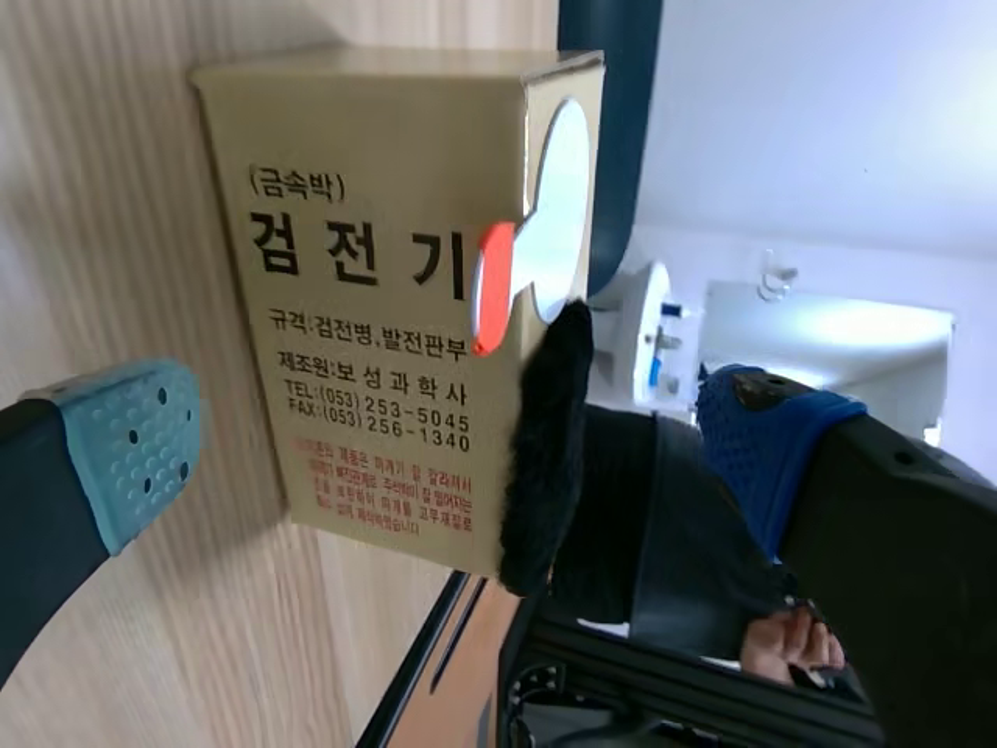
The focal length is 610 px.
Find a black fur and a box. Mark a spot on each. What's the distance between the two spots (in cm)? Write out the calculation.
Black fur: at (549, 437), depth ≈ 19.4 cm
Box: at (368, 164), depth ≈ 16.5 cm
Difference in the image plane ≈ 9.2 cm
Depth difference = 19.4 - 16.5 = 2.9 cm
Straight-line distance = √(difference in the image plane² + depth difference²) = √(9.2² + 2.9²) = 9.6 cm
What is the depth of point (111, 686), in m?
0.188
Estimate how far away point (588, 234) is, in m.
0.238
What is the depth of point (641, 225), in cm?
271.2
